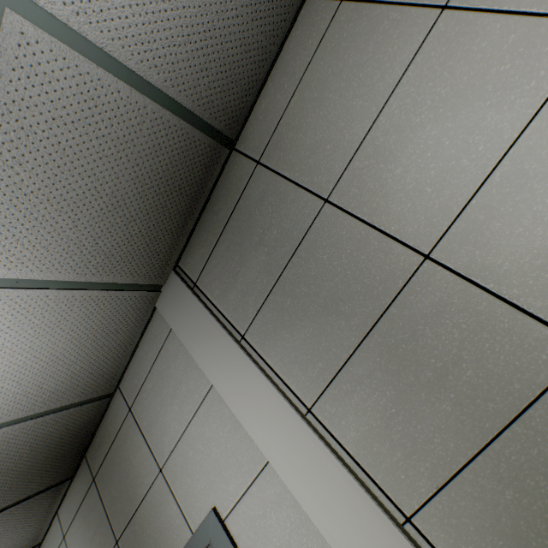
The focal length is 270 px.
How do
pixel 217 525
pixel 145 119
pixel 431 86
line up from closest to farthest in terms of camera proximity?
pixel 431 86 → pixel 145 119 → pixel 217 525

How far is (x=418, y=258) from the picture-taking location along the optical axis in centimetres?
103

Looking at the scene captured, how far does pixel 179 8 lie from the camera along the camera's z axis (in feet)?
3.49

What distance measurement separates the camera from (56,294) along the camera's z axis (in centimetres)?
137

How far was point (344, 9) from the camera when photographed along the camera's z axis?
49.9 inches

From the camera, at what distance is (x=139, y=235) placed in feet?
4.91

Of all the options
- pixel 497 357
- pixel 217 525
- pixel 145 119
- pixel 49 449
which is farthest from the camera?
pixel 49 449

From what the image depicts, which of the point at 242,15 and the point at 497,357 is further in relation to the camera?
the point at 242,15

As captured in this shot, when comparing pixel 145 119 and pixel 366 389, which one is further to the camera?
pixel 145 119

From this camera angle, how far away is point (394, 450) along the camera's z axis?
1.02 m

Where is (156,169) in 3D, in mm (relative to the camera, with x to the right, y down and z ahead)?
(-582, -514, 1354)

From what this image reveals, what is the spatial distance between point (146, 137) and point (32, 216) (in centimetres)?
58

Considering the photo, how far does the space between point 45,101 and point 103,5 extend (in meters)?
0.38

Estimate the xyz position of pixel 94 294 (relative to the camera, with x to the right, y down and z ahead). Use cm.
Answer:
(-99, 12, 151)

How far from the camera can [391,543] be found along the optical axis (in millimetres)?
979

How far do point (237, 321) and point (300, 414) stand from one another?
0.56 meters

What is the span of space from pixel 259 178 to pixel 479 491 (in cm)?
154

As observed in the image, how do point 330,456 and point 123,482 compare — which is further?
point 123,482

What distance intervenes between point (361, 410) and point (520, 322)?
24.6 inches

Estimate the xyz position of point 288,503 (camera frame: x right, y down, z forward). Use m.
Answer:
(0.07, 1.04, 1.25)

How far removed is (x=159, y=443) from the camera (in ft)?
5.88

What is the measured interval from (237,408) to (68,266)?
1094 mm

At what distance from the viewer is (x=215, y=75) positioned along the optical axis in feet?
4.23
